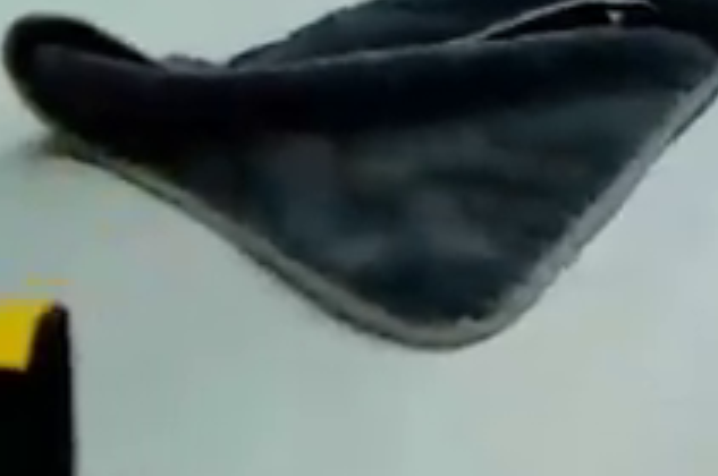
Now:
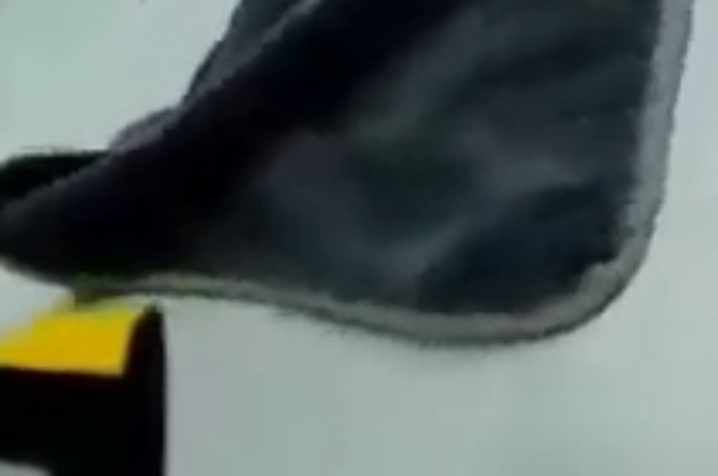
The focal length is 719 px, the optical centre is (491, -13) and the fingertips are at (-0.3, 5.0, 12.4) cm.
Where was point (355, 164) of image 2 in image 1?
[342, 176]
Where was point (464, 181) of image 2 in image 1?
[414, 224]
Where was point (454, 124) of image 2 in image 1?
[428, 187]
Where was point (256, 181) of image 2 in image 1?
[264, 151]
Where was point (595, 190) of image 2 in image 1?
[495, 273]
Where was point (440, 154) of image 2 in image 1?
[407, 200]
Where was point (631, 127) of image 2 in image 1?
[538, 250]
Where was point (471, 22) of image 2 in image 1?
[473, 134]
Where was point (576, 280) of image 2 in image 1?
[454, 320]
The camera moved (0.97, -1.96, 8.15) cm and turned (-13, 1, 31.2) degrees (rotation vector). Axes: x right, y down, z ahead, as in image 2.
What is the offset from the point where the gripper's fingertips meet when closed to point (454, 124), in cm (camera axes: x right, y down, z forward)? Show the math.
Match in image 1: (428, 187)
Lens distortion: too large to triangulate
Depth ≈ 22.0 cm
Right of the camera = (x - centre x) × depth / focal length = (454 - 491) × 22.0 / 719 = -1.1 cm
Down from the camera = (y - centre y) × depth / focal length = (124 - (-13)) × 22.0 / 719 = 4.2 cm
Offset = (right, down, depth) - fingertips = (-1.1, 4.2, 22.0) - (-0.3, 5.0, 12.4) = (-0.8, -0.8, 9.6) cm
If I closed now, would that point be between the fingertips? no
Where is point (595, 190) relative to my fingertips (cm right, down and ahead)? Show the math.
Match in image 1: (495, 273)
Lens distortion: too large to triangulate
Depth ≈ 18.0 cm
Right of the camera ≈ 2.7 cm
Down from the camera ≈ 5.3 cm
Offset = (right, down, depth) - fingertips = (2.7, 5.3, 18.0) - (-0.3, 5.0, 12.4) = (3.0, 0.3, 5.6) cm
If I closed now, would that point be between the fingertips? no
